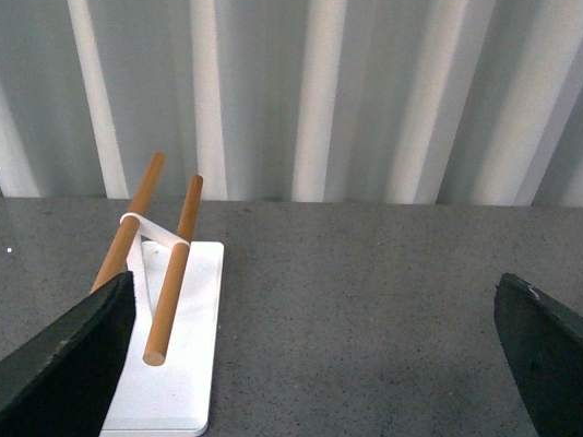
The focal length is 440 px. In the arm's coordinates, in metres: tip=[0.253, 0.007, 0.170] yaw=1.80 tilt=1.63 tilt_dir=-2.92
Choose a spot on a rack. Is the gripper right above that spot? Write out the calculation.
Rack: pixel (180, 369)
Spot straight below the gripper: below the picture
Offset right in the picture: about -0.087 m
Offset up in the picture: about 0.214 m
Picture right, in the arm's axes = (cos(yaw), sin(yaw)) = (cos(1.80), sin(1.80)) = (-0.227, 0.974)
Picture up, in the arm's axes = (-sin(yaw), cos(yaw)) = (-0.974, -0.227)
Move = offset right * picture right + offset up * picture up = -0.087 * (-0.227, 0.974) + 0.214 * (-0.974, -0.227) = (-0.189, -0.133) m
New position = tip + move = (0.253, 0.007) + (-0.189, -0.133) = (0.064, -0.126) m
Length of the move = sqrt((-0.189)^2 + (-0.133)^2) = 0.231 m
Lined up (within 0.02 m)? 0.231 >= 0.02, so no
